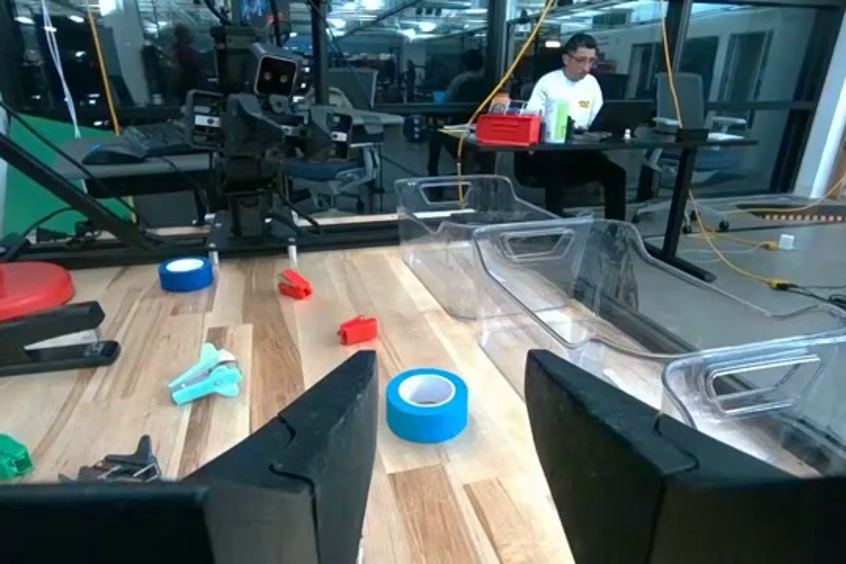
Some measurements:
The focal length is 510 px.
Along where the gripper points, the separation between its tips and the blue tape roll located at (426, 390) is 0.236 m.
